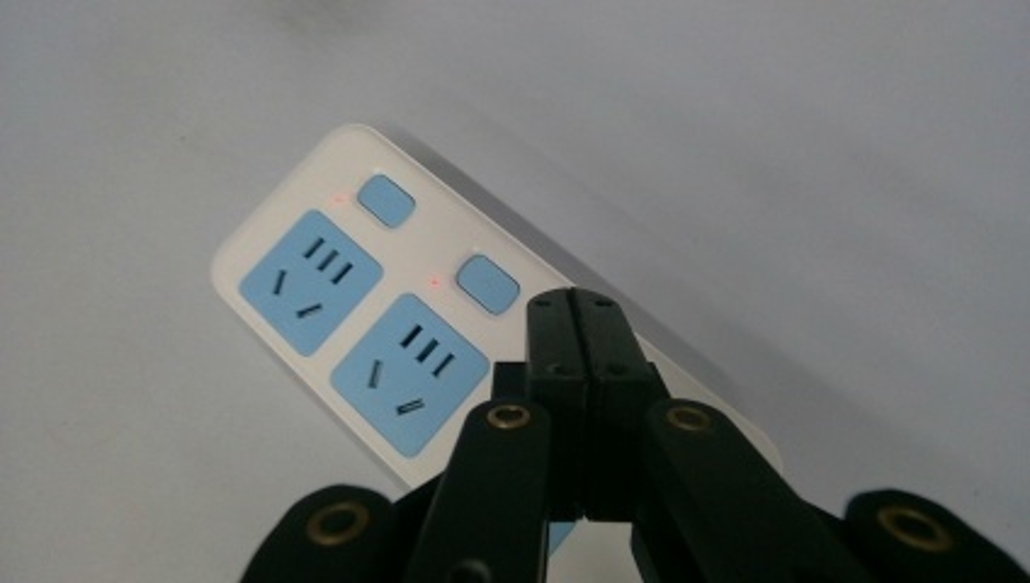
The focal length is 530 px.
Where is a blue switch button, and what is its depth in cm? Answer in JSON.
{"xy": [487, 285], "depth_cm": 14.9}
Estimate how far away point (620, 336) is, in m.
0.086
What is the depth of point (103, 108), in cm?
21.9
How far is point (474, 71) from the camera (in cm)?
20.0
